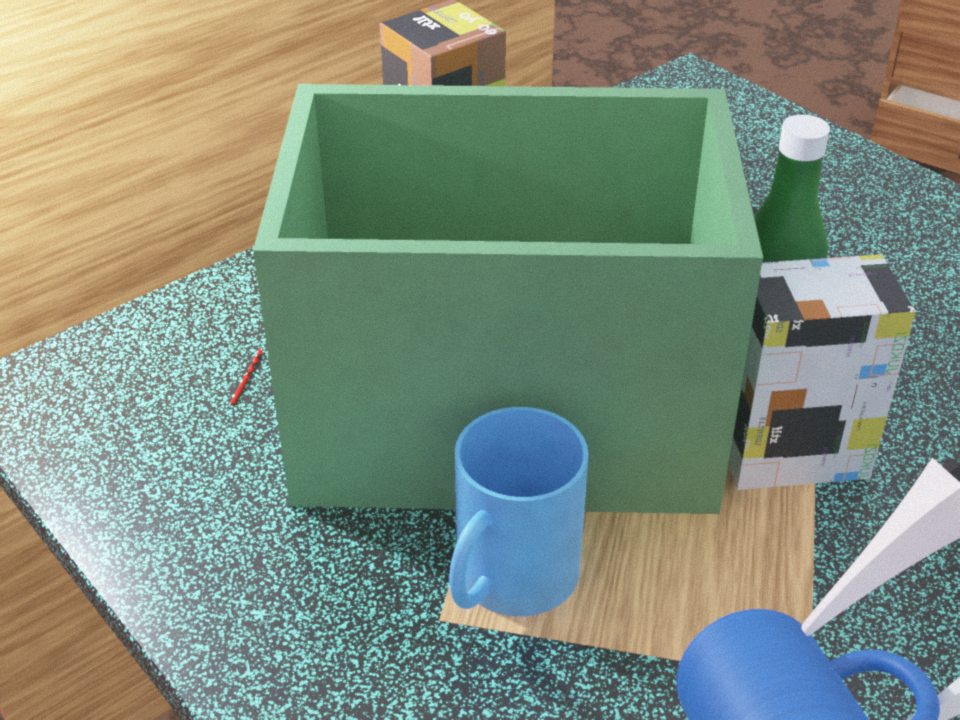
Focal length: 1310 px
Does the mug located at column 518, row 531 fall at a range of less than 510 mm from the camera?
no
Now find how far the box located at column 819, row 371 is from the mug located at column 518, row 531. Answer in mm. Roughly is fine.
232
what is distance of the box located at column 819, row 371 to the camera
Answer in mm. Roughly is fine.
863
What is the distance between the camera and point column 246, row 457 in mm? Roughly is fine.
958
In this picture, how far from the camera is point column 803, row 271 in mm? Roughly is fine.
870
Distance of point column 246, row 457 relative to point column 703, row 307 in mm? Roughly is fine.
361
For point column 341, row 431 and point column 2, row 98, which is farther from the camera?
point column 2, row 98
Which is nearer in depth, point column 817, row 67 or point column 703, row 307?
point column 703, row 307
